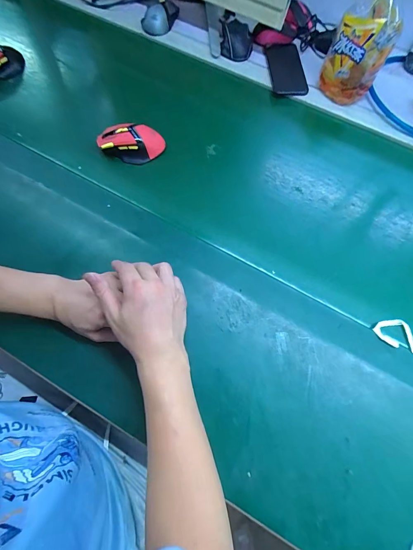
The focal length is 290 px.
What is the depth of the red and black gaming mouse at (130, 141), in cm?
56.0
